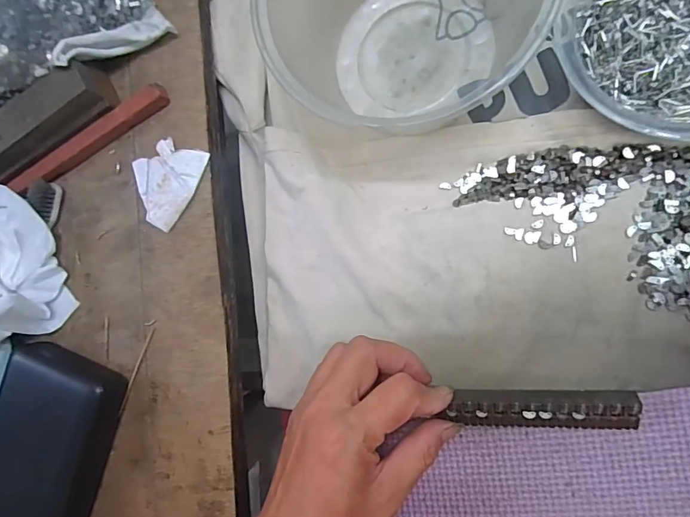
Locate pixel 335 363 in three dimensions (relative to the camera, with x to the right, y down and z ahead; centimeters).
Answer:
(-0.5, 5.6, 23.7)

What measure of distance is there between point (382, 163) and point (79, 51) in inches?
7.60

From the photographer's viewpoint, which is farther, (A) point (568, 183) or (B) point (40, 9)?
(B) point (40, 9)

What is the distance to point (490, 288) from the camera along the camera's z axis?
0.837ft

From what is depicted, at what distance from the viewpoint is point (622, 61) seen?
0.228 meters

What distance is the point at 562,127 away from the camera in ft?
0.821

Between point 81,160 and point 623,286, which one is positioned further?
point 81,160

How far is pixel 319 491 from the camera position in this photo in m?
0.204

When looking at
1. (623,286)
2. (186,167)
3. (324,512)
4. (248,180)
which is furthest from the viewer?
(248,180)

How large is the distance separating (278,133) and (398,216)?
0.291 ft

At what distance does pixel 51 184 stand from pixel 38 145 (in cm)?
2.5

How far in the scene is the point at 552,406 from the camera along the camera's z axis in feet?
0.767

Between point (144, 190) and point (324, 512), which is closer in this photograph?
point (324, 512)

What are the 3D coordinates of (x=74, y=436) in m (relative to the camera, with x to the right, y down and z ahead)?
(-0.157, 0.103, 0.253)

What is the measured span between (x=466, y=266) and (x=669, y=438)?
0.136 metres

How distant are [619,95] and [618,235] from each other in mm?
72

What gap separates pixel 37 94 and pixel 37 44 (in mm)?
33

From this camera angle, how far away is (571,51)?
0.217 meters

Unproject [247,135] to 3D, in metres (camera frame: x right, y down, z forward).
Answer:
(-0.064, -0.081, 0.290)

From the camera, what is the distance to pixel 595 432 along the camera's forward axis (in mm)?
244

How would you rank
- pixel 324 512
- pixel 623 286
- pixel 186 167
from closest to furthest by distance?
pixel 324 512 < pixel 623 286 < pixel 186 167

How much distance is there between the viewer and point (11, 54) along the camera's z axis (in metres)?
0.273

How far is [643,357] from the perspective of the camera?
23.7 cm
